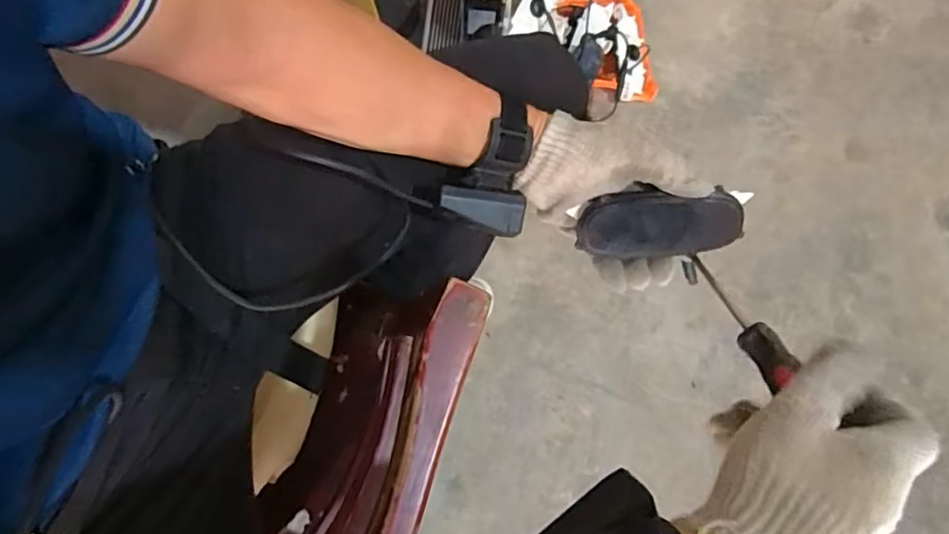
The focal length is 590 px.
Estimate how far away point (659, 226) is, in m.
0.464
